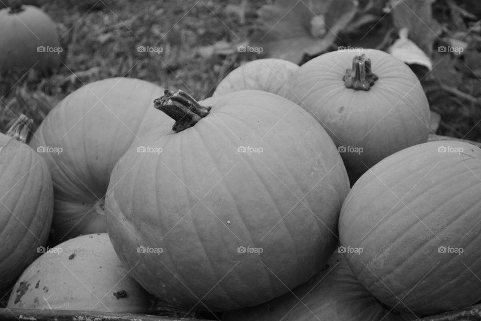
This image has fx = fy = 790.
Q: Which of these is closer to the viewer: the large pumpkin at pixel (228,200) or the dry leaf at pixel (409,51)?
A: large pumpkin
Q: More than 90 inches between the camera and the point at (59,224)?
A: nope
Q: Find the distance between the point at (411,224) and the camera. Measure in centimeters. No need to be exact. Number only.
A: 83
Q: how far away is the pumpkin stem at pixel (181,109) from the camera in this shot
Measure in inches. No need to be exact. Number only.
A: 36
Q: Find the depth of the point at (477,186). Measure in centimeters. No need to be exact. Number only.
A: 81
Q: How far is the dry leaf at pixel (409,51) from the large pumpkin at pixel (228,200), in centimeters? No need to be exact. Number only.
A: 83
